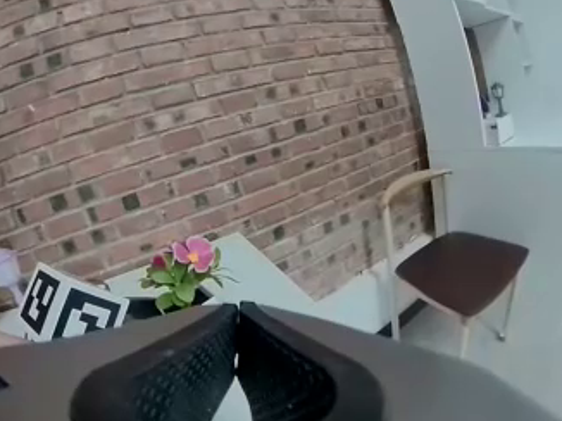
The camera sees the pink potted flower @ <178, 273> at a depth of 30.5 cm.
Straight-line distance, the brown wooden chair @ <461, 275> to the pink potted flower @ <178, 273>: 85.5 cm.
